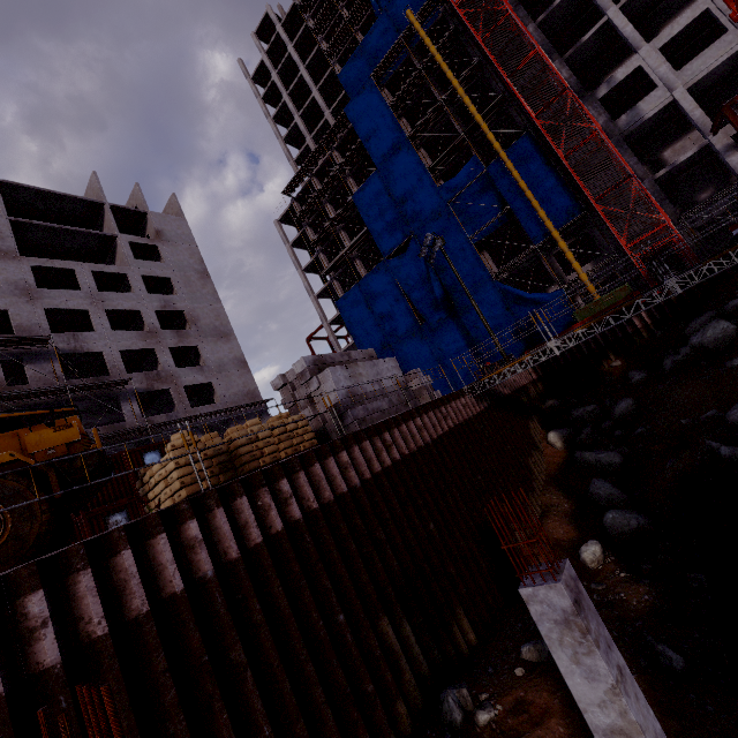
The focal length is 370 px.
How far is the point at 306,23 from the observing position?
47.8m

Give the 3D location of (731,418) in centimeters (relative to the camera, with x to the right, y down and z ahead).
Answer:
(1172, 158, 1193)

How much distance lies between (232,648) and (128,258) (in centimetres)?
3902

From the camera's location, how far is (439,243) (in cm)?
2680

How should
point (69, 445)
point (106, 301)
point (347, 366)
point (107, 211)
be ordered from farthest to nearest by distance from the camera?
1. point (107, 211)
2. point (106, 301)
3. point (347, 366)
4. point (69, 445)

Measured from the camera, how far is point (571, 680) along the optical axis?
480 centimetres

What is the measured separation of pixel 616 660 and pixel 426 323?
106 feet

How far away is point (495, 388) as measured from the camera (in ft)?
63.6

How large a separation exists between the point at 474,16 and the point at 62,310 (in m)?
40.6

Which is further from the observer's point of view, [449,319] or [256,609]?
[449,319]

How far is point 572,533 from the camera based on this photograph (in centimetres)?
1391

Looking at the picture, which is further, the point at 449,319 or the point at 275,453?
the point at 449,319

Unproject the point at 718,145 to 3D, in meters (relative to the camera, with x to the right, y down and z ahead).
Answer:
(22.96, -14.64, 24.20)

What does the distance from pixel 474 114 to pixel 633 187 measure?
1402 cm

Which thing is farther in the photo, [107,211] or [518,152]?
[107,211]

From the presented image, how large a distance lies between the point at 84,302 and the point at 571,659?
1484 inches

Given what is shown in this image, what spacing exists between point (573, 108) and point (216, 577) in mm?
37179

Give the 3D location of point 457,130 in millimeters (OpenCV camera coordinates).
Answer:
(8786, -23715, 36750)

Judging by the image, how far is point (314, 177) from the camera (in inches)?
1745

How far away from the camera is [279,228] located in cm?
4866

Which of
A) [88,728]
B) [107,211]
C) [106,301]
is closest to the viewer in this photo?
[88,728]

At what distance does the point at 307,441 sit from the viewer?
10.2 m

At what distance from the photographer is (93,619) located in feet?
15.8
